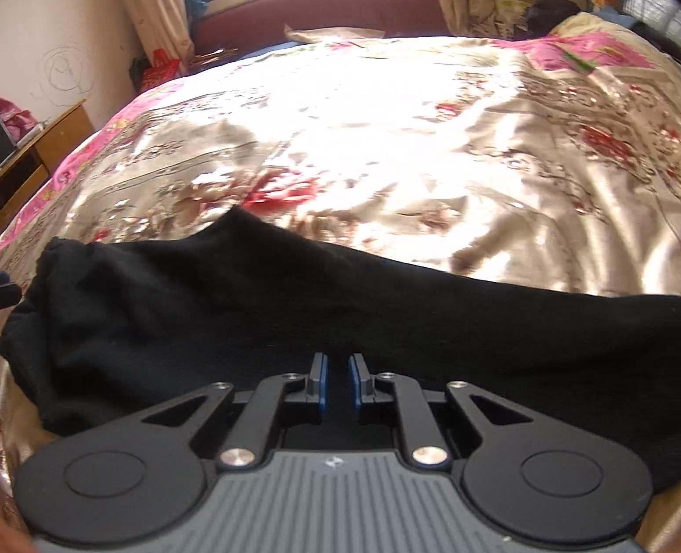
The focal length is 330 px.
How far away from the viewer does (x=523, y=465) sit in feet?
0.158

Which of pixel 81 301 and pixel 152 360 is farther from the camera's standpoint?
pixel 81 301

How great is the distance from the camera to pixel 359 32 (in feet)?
4.664

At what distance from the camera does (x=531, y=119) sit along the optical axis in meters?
0.382

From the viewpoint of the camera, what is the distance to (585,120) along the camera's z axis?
368 mm

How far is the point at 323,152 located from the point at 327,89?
0.788 feet

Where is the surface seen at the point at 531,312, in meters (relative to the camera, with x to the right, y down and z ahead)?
(0.127, 0.023, 0.189)

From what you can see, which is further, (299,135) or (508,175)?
(299,135)

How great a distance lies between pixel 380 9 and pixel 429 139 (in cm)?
168.5

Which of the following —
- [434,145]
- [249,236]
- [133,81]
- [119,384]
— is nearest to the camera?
[119,384]

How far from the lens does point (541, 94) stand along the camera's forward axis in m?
0.420

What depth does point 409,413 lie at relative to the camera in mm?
71

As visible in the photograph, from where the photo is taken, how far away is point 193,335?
8.63 inches

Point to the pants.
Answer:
(249,305)

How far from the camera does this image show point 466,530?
0.036 m

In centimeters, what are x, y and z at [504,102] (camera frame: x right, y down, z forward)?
(26.3, -28.1, 42.1)

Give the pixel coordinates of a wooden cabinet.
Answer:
[37, 141]

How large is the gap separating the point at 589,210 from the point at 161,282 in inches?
17.14

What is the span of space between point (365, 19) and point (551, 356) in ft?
6.533
